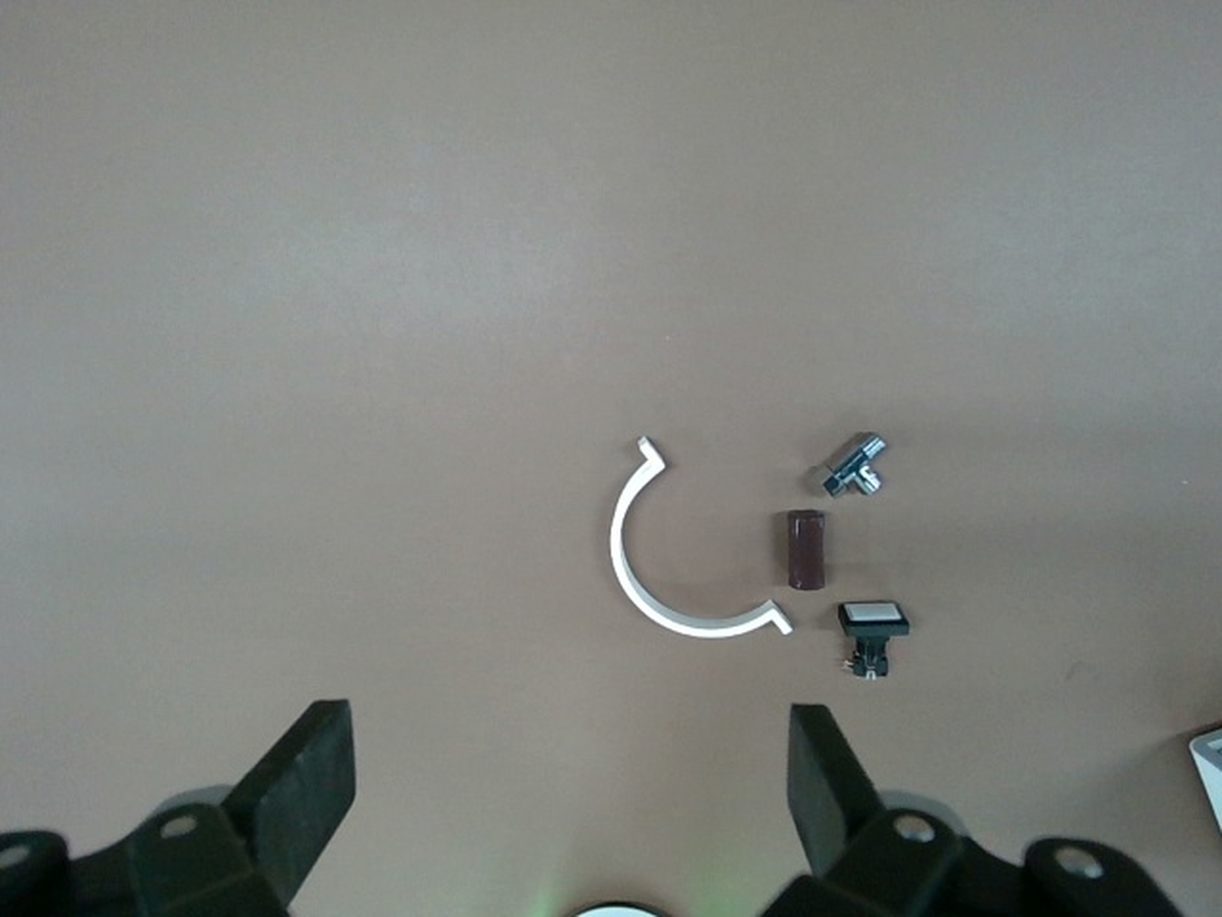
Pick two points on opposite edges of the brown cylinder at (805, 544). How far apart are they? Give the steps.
Physical size ≈ 6.4 cm
Edge pixels: (805, 511), (805, 589)
Size in pixels = 589 − 511 = 78 px
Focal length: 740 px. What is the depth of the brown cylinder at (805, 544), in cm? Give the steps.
Depth = focal length × physical size / size in pixels = 740 × 6.4 / 78 = 60.7 cm
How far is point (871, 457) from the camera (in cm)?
58.2
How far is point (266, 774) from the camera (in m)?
0.120
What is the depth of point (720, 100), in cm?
55.9
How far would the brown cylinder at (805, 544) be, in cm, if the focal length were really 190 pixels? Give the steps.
Depth = focal length × physical size / size in pixels = 190 × 6.4 / 78 = 15.6 cm
